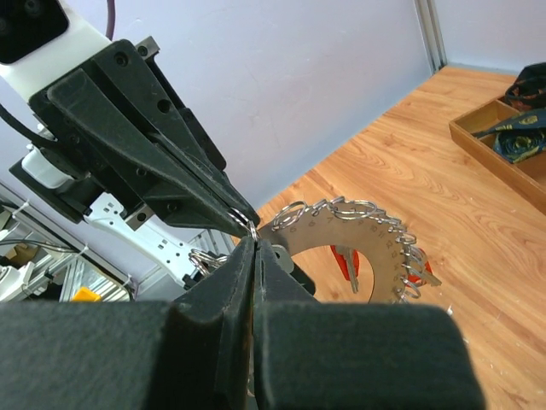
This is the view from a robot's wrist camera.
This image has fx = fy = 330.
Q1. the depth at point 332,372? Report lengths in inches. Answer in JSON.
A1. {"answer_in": 1.2}

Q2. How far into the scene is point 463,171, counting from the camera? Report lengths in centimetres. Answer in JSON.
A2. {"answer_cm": 60.0}

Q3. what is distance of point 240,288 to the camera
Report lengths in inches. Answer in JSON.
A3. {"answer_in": 3.5}

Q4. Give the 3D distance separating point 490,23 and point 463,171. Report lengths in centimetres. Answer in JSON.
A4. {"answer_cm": 37.1}

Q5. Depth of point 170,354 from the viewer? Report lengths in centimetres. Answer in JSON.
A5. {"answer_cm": 3.5}

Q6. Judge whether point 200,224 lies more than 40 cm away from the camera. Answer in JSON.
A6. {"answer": false}

